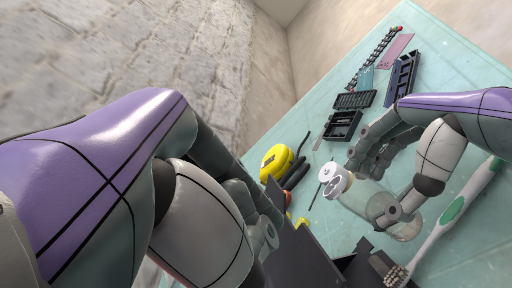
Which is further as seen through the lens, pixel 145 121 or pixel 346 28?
pixel 346 28

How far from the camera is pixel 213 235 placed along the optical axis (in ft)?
0.299

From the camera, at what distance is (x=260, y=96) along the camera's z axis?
7.098 feet

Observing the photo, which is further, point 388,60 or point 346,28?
point 346,28

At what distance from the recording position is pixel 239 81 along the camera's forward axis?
2109mm

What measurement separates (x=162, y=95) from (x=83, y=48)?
1431mm

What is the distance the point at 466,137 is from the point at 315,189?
283 millimetres

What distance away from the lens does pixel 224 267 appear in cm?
9.5

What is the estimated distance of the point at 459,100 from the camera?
0.741 feet

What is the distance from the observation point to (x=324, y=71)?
2.411 m

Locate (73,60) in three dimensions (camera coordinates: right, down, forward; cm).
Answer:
(-71.0, -32.5, 122.6)

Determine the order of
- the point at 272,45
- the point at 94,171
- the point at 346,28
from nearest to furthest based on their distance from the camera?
the point at 94,171 < the point at 346,28 < the point at 272,45

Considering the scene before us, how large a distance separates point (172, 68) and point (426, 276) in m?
1.583

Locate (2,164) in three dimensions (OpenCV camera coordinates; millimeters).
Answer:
(-49, 4, 61)

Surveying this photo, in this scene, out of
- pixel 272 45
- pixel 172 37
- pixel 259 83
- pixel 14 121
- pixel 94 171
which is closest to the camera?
pixel 94 171

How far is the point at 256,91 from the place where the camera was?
7.130ft

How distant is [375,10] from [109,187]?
8.360ft

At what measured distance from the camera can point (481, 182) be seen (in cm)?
28.2

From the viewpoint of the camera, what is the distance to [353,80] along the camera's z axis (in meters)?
0.571

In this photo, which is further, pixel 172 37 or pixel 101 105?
pixel 172 37

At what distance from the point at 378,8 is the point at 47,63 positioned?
6.781 ft

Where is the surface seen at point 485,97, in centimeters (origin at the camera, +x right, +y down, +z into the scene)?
(15.4, -3.1, 21.1)
